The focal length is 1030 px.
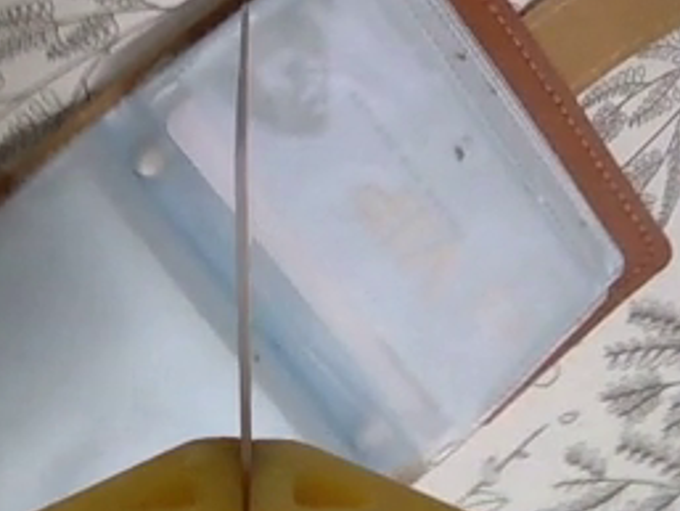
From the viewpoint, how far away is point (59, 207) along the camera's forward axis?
181 mm

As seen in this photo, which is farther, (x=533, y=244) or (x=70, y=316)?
(x=533, y=244)

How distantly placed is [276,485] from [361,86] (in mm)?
128

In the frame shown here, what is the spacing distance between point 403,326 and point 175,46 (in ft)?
0.235

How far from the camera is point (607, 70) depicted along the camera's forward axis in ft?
0.746

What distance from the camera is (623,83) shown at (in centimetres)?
23.1

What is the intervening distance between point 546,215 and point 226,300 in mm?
70

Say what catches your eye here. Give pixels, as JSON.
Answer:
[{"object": "thin card", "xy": [242, 271]}]

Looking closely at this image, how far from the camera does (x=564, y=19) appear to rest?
0.726ft

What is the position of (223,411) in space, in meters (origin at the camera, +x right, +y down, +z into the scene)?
(-0.022, 0.029, 0.198)

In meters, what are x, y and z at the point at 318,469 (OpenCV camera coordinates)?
(-0.002, 0.017, 0.086)

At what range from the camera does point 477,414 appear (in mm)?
220

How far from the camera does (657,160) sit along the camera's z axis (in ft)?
0.777

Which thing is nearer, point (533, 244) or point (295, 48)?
point (295, 48)

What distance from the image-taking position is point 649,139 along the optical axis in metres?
0.235

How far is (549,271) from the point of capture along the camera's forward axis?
8.71 inches

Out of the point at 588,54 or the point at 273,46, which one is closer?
the point at 273,46

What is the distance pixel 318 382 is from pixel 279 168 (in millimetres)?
43
